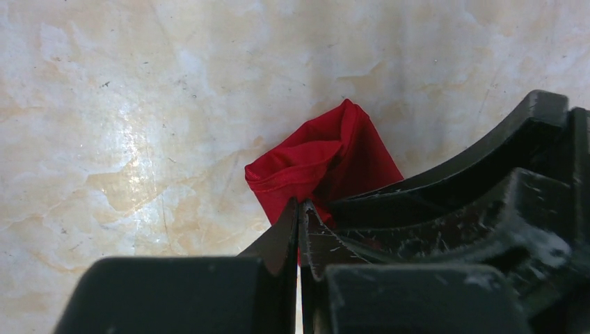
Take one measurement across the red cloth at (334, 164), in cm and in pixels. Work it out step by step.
Physical size ≈ 7.5 cm
Opposite edges: (265, 212), (378, 134)
Size in the image = √((378 - 265)² + (212 - 134)²) = 137 px
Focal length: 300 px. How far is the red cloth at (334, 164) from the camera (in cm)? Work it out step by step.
Distance = focal length × physical size / size in the image = 300 × 7.5 / 137 = 16.4 cm
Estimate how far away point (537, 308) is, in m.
0.065
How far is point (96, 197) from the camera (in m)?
0.169
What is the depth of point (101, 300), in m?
0.031
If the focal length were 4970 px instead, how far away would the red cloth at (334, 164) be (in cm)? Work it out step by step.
Distance = focal length × physical size / size in the image = 4970 × 7.5 / 137 = 272.1 cm
